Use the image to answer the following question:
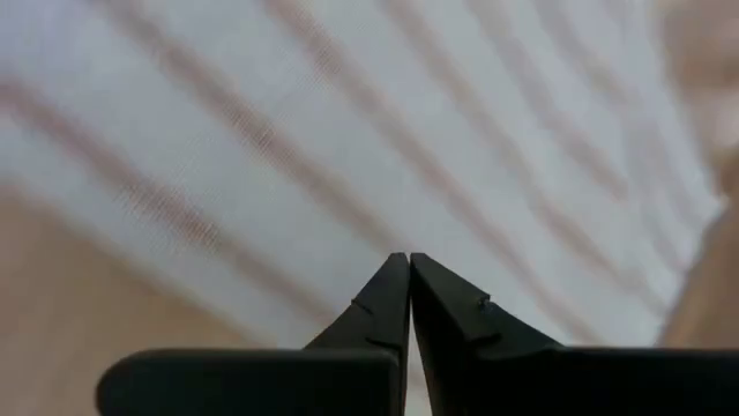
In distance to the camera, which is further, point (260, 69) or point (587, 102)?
point (587, 102)

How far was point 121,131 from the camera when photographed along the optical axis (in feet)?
0.299

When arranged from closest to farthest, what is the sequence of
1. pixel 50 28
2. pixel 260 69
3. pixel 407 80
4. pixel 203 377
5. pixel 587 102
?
pixel 203 377 < pixel 50 28 < pixel 260 69 < pixel 407 80 < pixel 587 102

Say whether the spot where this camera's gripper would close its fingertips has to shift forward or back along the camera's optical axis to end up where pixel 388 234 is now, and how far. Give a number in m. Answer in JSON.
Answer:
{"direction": "forward", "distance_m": 0.022}

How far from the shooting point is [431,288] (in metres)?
0.082

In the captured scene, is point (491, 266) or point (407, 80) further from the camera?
point (491, 266)

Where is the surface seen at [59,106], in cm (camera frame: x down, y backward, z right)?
(-2.4, -8.5, -7.2)

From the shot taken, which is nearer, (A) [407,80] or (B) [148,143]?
(B) [148,143]

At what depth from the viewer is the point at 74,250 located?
0.289 ft

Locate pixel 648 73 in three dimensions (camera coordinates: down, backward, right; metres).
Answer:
(-0.078, -0.210, 0.156)

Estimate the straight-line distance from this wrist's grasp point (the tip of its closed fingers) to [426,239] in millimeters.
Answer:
33

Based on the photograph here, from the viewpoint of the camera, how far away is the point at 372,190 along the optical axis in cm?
12.7

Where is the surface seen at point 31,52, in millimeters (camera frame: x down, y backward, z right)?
(-35, -82, -75)

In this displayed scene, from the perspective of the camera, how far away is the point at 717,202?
275 millimetres

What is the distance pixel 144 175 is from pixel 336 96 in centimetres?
5.9

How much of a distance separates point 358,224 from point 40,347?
0.087 meters

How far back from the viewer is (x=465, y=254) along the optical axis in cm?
15.1

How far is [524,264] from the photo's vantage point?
16.9cm

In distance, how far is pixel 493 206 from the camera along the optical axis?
0.156 meters

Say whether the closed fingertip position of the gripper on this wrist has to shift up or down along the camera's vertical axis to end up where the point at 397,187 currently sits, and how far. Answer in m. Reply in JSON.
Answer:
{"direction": "up", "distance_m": 0.027}

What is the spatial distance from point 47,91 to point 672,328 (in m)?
0.348

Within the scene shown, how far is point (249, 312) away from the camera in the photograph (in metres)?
0.110

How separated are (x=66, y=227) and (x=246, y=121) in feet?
0.164

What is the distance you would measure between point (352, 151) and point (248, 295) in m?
0.055

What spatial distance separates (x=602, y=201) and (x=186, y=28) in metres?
0.202

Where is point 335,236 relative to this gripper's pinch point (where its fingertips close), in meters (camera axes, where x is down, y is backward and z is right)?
(-0.011, -0.012, -0.022)

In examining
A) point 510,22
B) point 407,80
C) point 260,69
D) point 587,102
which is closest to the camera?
point 260,69
